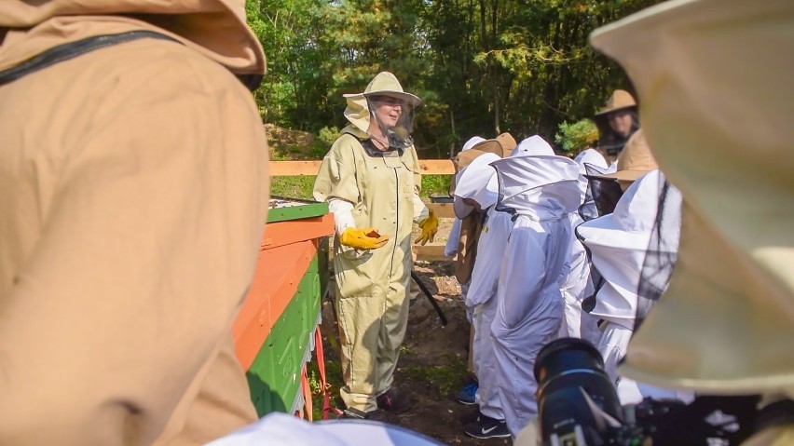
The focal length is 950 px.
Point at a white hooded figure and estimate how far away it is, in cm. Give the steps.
Location: (491, 280)
Endpoints: (480, 412), (522, 141)
Size in pixels = sqrt((522 - 480)^2 + (412 - 141)^2) = 274 px
Actual size: about 134.4 cm
Depth = focal length * actual size / size in pixels = 950 * 134.4 / 274 = 466.0 cm
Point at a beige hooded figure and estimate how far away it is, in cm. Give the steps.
Location: (373, 236)
Endpoints: (370, 415), (378, 74)
Size in pixels = sqrt((378 - 370)^2 + (415 - 74)^2) = 341 px
Actual size: about 177.1 cm
Depth = focal length * actual size / size in pixels = 950 * 177.1 / 341 = 493.4 cm
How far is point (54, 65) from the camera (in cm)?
217.0
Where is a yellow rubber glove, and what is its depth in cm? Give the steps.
Location: (362, 238)
Endpoints: (339, 236), (388, 240)
Size in pixels = sqrt((388 - 339)^2 + (240 - 236)^2) = 49 px
Actual size: about 24.0 cm
Depth = focal length * actual size / size in pixels = 950 * 24.0 / 49 = 465.3 cm
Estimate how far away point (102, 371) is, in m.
2.052
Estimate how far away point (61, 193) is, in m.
2.090
